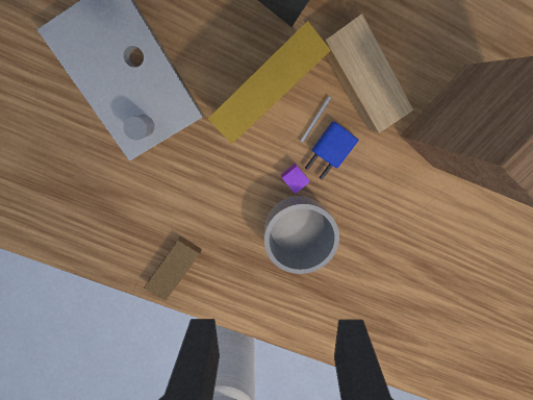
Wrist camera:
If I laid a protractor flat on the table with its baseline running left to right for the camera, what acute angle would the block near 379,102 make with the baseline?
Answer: 55°
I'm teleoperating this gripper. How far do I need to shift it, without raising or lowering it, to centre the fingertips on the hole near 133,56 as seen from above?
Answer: 0.17 meters
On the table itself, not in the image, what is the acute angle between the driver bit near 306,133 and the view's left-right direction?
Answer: 58°
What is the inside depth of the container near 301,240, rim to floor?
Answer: 0.04 meters
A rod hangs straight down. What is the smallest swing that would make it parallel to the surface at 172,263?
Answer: 90°
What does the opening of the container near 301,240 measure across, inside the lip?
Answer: 0.07 meters
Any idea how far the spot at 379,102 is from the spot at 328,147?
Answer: 0.06 meters
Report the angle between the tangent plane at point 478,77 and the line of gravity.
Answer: 0°
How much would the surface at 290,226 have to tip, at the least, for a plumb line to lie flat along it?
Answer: 90°
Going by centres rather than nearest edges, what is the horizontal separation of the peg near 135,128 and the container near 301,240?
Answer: 0.19 meters
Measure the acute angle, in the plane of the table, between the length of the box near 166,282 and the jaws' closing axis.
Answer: 53°
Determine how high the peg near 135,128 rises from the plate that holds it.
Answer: 0.03 meters
